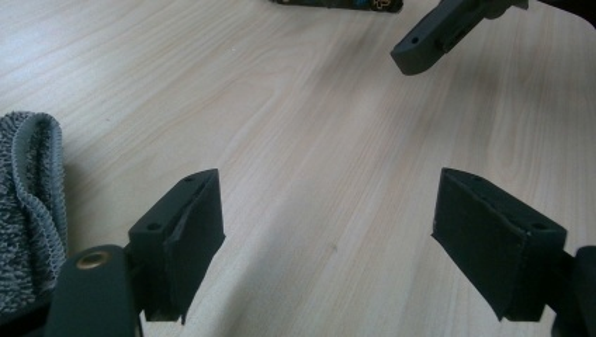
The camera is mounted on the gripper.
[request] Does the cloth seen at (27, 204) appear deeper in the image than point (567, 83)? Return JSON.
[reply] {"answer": false}
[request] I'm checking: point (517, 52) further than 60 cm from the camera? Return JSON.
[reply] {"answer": false}
